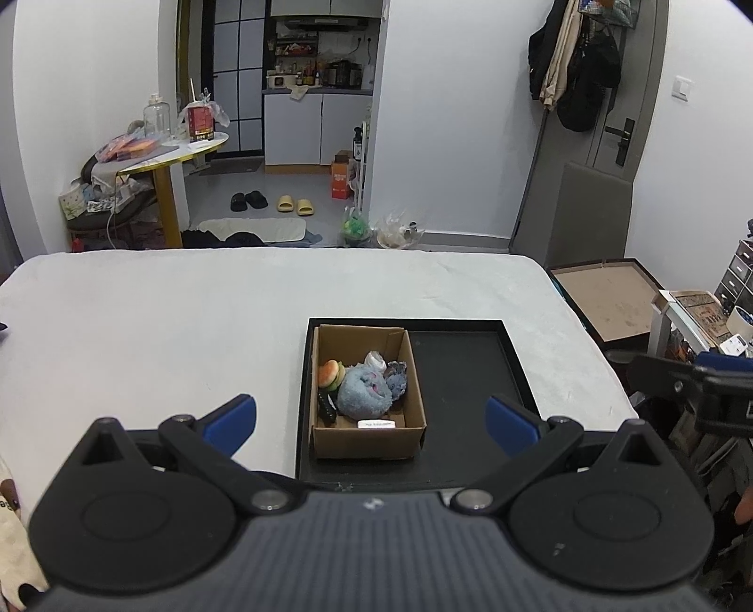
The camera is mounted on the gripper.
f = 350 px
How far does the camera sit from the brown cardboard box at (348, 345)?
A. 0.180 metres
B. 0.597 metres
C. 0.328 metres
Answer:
B. 0.597 metres
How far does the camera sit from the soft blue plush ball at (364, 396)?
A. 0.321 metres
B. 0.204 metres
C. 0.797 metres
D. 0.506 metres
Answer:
D. 0.506 metres
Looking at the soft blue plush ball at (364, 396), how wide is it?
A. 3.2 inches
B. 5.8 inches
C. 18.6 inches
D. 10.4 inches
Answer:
A. 3.2 inches
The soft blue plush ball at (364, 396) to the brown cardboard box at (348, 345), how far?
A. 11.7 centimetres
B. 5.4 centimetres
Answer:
A. 11.7 centimetres
